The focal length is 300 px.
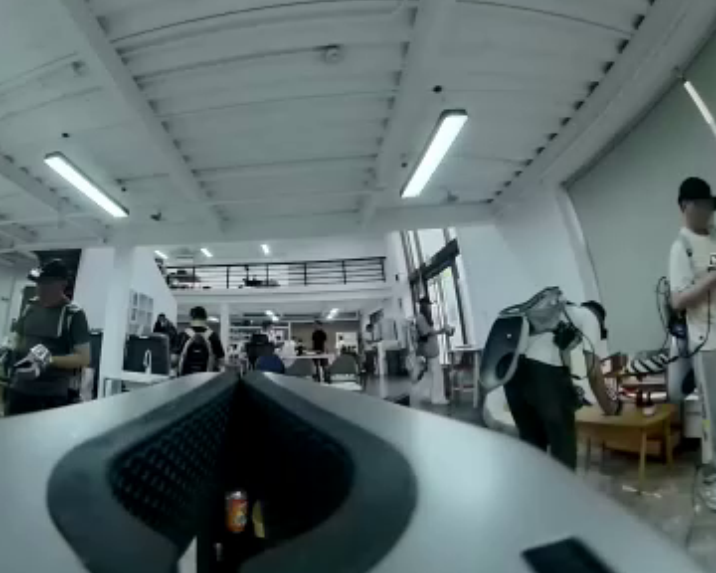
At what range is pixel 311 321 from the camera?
5507mm

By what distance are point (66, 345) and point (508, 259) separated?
4.70 m

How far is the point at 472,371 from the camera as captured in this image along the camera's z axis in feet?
15.04

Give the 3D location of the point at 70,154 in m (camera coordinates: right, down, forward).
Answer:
(-2.598, -1.169, 1.766)

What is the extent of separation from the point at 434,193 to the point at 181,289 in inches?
155.77

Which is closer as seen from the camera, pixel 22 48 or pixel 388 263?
pixel 22 48

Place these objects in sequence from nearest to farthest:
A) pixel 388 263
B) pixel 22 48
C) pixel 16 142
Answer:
pixel 22 48 → pixel 16 142 → pixel 388 263

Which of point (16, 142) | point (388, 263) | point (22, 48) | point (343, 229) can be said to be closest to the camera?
point (22, 48)

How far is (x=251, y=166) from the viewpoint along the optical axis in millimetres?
2635

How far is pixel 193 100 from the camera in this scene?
1664 millimetres

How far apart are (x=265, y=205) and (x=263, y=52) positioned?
7.146 feet

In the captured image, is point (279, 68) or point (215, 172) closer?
point (279, 68)

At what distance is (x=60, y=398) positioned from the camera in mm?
1113

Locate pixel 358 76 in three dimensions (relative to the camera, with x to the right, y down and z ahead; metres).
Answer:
(0.098, -1.407, 1.826)

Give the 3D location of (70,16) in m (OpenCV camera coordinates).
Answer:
(-1.291, -1.307, 0.637)

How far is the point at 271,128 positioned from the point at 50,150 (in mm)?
2181

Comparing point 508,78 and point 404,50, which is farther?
point 508,78

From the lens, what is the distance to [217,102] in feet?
5.73

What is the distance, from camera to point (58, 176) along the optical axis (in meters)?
1.99

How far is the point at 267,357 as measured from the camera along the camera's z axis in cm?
444.7

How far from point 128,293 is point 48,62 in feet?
10.04

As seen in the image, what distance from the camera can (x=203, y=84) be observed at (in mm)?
1554

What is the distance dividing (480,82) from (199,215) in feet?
11.02
